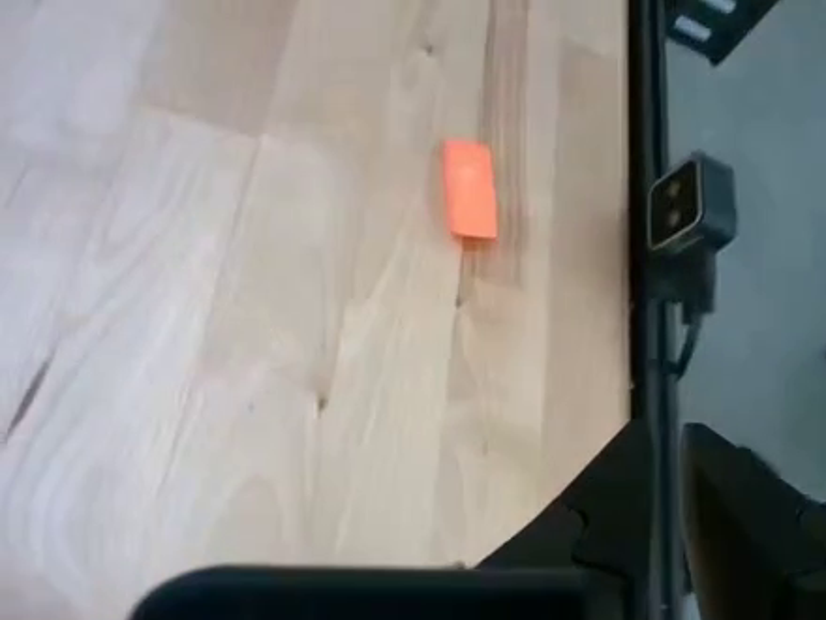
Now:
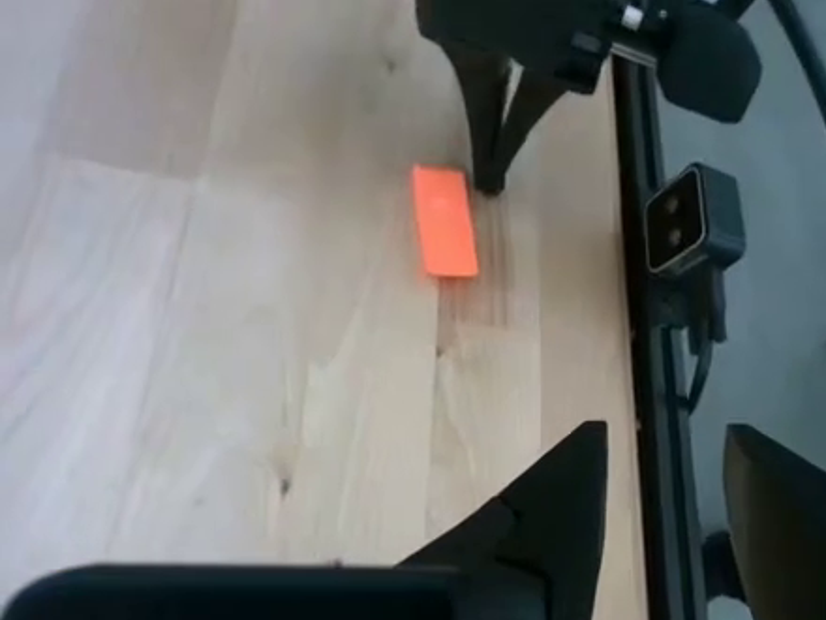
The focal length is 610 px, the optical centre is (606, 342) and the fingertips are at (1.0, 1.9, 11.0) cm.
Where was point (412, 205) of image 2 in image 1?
[442, 172]
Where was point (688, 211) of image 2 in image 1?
[687, 195]
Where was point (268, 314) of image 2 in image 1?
[315, 255]
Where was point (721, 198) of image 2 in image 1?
[717, 184]
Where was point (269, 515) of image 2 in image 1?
[308, 427]
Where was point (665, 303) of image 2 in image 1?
[662, 278]
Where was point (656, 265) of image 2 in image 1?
[656, 243]
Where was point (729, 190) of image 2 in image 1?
[725, 177]
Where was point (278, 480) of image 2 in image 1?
[316, 398]
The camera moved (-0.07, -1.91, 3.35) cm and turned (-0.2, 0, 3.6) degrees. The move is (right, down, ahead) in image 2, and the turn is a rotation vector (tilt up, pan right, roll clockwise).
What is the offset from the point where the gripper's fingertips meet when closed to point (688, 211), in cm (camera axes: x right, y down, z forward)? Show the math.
In image 1: (687, 195)
Lens distortion: small
With the camera's turn undone = (687, 195) rotated by (0.2, 0, -3.6) degrees = (678, 188)
Shift in y = 188 − 211 = -23 px
Pixels from centre = 188 − 342 = -154 px
Depth = (focal length × move down − pixels from centre × move ahead) / shift = (610 × (-1.91) − (-154) × 3.35) / (-23) = (-1165.1 − (-515.9)) / (-23) = -649.2 / (-23) = 28.2 cm
Right of the camera = (x − centre x) × depth / focal length = (688 − 606) × 28.2 / 610 = 3.8 cm
Down from the camera = (y − centre y) × depth / focal length = (211 − 342) × 28.2 / 610 = -6.1 cm
From the fingertips = (right, down, depth) − fingertips = (3.8, -6.1, 28.2) − (1.0, 1.9, 11.0) = (2.8, -8.0, 17.2) cm
Between the fingers? no
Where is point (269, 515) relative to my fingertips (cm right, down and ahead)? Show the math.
In image 1: (308, 427)
Lens distortion: small
With the camera's turn undone = (308, 427) rotated by (0.2, 0, -3.6) degrees = (314, 443)
Shift in y = 443 − 515 = -72 px
Pixels from centre = 443 − 342 = 101 px
Depth = (focal length × move down − pixels from centre × move ahead) / shift = (610 × (-1.91) − 101 × 3.35) / (-72) = (-1165.1 − 338.35) / (-72) = -1503.45 / (-72) = 20.9 cm
Right of the camera = (x − centre x) × depth / focal length = (269 − 606) × 20.9 / 610 = -11.5 cm
Down from the camera = (y − centre y) × depth / focal length = (515 − 342) × 20.9 / 610 = 5.9 cm
From the fingertips = (right, down, depth) − fingertips = (-11.5, 5.9, 20.9) − (1.0, 1.9, 11.0) = (-12.5, 4.0, 9.9) cm
Between the fingers? no
